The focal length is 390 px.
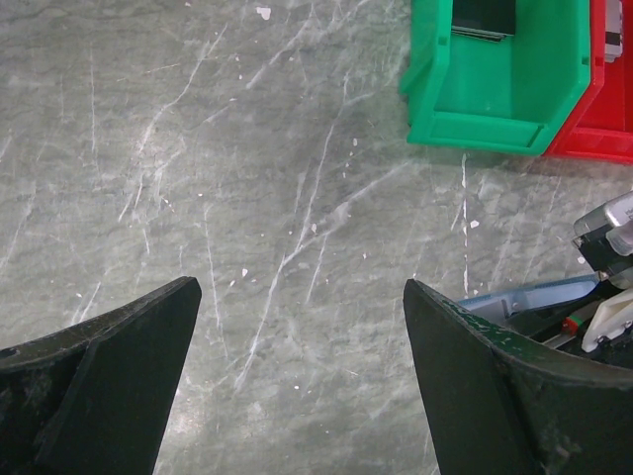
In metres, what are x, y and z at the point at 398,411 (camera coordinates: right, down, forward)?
(0.069, 0.144, 0.324)

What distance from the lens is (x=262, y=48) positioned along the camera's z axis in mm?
328

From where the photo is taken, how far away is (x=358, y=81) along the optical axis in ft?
1.11

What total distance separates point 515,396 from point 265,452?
28.2 cm

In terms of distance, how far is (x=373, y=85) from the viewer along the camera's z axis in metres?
0.34

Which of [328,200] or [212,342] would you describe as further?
[328,200]

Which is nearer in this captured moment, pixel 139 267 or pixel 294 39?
pixel 139 267

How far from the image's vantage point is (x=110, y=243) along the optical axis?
0.984ft

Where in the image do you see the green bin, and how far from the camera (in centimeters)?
(495, 119), 30.5 centimeters

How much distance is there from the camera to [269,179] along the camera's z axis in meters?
0.32

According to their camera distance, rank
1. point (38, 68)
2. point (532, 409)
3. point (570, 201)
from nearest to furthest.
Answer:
point (532, 409), point (38, 68), point (570, 201)

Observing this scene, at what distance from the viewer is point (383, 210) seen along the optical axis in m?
0.33

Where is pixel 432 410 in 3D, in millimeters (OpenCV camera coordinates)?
(37, 53, 120)

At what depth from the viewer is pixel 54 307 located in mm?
291

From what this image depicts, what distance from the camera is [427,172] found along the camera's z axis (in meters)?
0.34

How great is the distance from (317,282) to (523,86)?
249 millimetres

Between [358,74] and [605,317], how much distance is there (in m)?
0.26

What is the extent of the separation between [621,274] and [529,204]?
18.7 cm

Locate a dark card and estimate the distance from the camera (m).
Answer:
(483,15), 0.348 m
